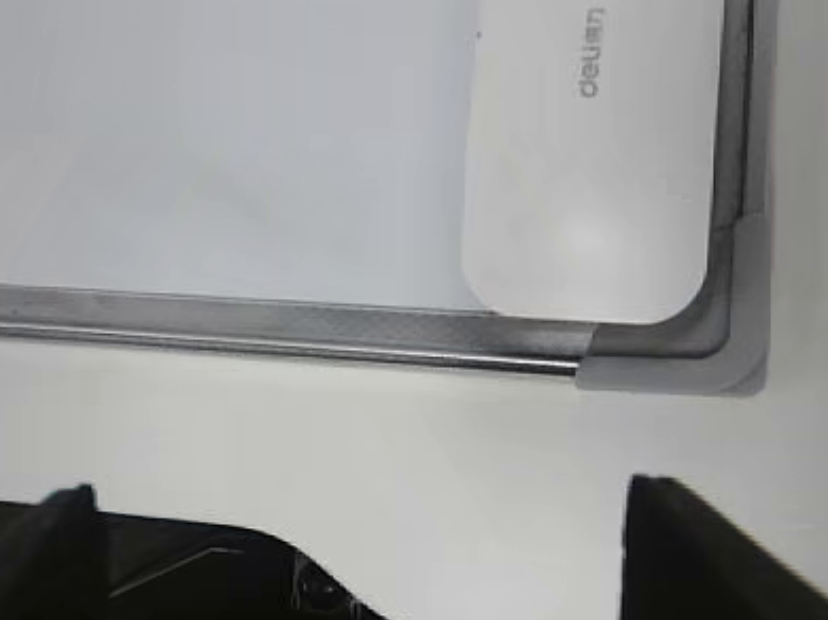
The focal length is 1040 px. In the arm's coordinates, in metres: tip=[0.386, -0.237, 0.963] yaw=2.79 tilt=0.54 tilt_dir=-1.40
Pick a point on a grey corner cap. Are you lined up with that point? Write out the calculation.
Grey corner cap: pixel (684, 349)
Where the gripper would land: (524, 447)
Gap right in the image: about 0.042 m
Gap up in the image: about 0.026 m
Image right, in the arm's axes = (cos(yaw), sin(yaw)) = (cos(2.79), sin(2.79)) = (-0.939, 0.344)
Image up, in the arm's axes = (-sin(yaw), cos(yaw)) = (-0.344, -0.939)
Move = gap right * image right + gap up * image up = 0.042 * (-0.939, 0.344) + 0.026 * (-0.344, -0.939) = (-0.048, -0.010) m
Goal = tip + move = (0.386, -0.237) + (-0.048, -0.010) = (0.338, -0.247) m
Length of the move = sqrt((-0.048)^2 + (-0.010)^2) = 0.049 m
Lined up (within 0.02 m)? 0.049 >= 0.02, so no
